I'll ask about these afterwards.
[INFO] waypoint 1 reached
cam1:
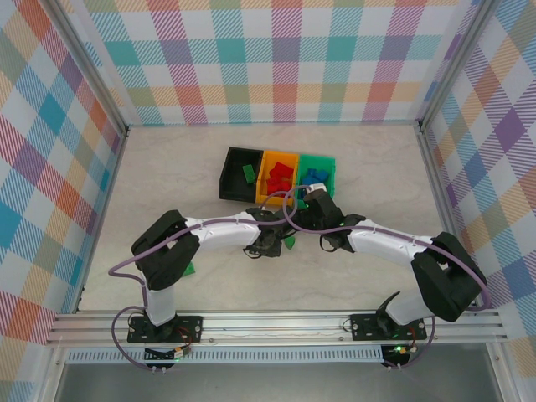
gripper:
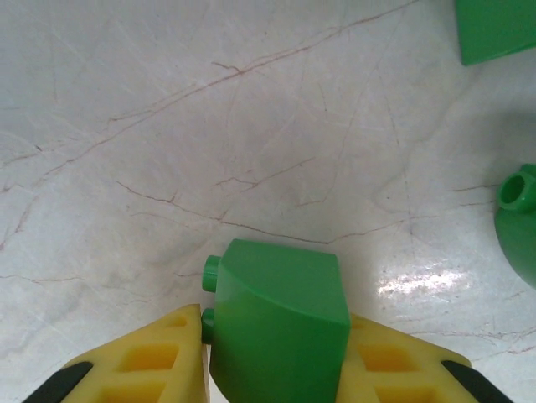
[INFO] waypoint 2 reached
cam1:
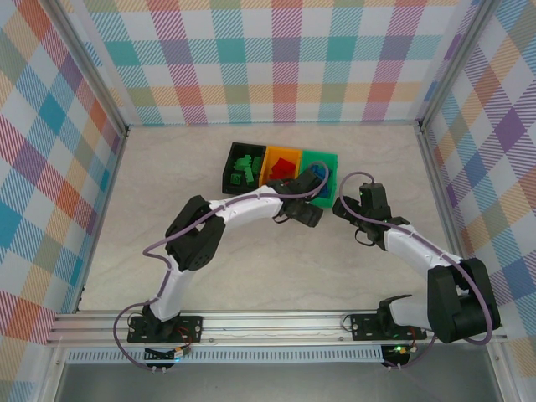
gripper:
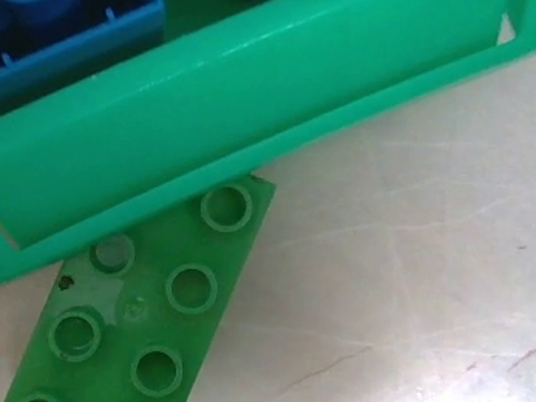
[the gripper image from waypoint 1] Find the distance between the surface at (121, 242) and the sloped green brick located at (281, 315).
Roughly 5.5 centimetres.

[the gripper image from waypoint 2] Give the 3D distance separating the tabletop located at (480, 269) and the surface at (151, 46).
Straight line: 8.9 centimetres.

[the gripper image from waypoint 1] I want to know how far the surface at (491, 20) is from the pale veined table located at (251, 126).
Just about 5.6 centimetres.

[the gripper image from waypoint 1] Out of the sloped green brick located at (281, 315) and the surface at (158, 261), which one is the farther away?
The farther one is the surface at (158, 261).

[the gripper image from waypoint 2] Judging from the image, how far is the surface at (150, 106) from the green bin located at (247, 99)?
Roughly 1.6 centimetres in a straight line.

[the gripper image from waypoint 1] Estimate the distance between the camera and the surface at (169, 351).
The surface at (169, 351) sits about 7.0 centimetres away.

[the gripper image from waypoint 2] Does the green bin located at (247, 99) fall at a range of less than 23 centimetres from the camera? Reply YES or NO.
YES

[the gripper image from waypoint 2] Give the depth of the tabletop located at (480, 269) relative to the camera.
I'd say 14.0 centimetres.

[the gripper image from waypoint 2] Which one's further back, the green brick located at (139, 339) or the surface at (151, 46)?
The green brick located at (139, 339) is further.

